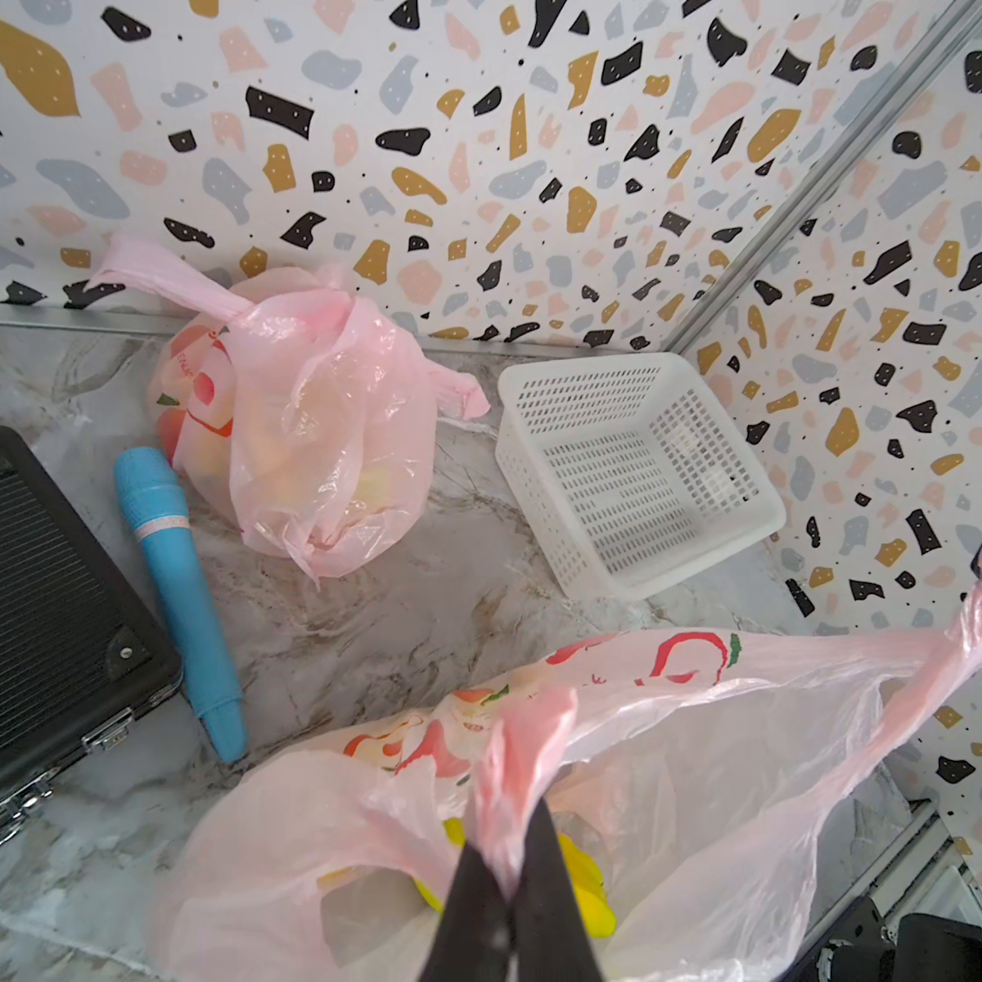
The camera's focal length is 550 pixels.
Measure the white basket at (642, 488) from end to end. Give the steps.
Actual size: about 26.9 cm
Endpoints: (577, 358), (687, 576)
Size in pixels = sqrt((687 - 577)^2 + (576 - 358)^2) = 244 px
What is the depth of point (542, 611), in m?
0.582
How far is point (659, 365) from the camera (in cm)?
74.4
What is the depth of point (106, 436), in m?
0.461
